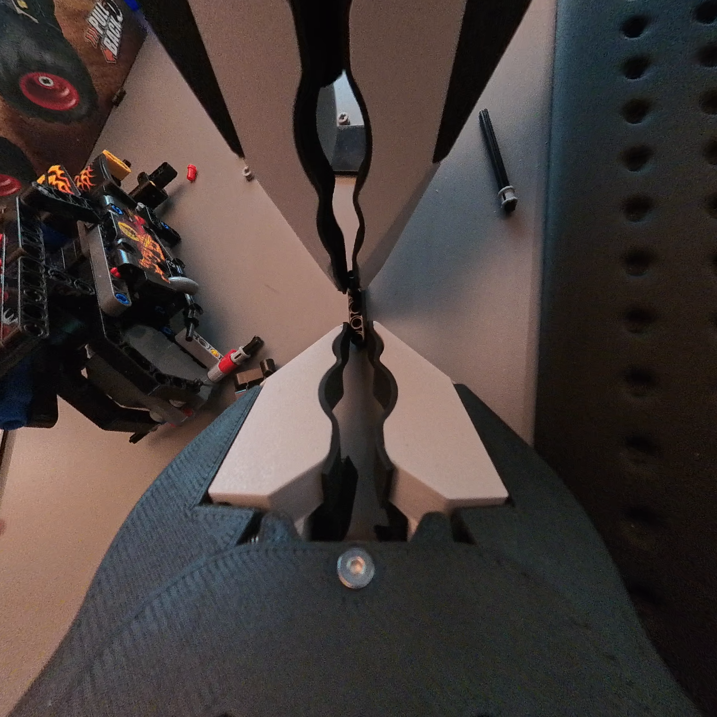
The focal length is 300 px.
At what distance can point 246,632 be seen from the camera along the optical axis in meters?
0.04

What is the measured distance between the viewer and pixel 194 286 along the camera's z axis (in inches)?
6.40

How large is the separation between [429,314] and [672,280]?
8.5 cm

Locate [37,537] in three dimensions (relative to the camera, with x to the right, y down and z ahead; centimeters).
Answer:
(-20.1, 11.2, 18.9)

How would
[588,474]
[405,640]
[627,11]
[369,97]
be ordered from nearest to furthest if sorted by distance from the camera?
1. [405,640]
2. [369,97]
3. [588,474]
4. [627,11]

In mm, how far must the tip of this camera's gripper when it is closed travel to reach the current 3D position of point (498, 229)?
83

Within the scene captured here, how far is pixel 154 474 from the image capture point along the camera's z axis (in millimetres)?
173

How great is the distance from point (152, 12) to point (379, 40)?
53 millimetres

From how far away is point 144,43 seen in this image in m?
0.28

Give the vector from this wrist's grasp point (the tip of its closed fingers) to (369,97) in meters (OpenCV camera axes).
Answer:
(0.003, -0.051, -0.075)

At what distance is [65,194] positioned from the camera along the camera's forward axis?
0.440ft

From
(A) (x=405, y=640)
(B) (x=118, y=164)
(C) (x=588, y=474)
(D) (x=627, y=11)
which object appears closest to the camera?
(A) (x=405, y=640)

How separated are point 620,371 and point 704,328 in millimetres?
28

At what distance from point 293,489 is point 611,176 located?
15.9 cm

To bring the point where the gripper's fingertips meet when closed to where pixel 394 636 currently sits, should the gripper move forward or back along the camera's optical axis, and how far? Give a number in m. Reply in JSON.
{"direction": "back", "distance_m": 0.110}

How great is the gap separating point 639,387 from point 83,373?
0.21 m

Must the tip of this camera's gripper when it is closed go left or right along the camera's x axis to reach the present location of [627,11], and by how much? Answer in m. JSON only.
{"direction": "right", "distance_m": 0.115}

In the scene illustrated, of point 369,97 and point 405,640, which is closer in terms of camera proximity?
point 405,640

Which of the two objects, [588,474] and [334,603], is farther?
[588,474]

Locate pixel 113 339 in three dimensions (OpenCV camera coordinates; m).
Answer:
(-0.097, -0.008, 0.120)

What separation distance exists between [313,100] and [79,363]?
0.443 ft

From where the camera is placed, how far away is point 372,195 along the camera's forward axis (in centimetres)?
9.6

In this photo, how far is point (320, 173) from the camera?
9.8 centimetres

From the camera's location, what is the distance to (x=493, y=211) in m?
0.15

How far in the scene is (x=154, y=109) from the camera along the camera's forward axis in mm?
254

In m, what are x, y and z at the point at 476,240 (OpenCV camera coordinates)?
(0.058, -0.058, 0.148)

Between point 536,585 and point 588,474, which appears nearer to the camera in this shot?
point 536,585
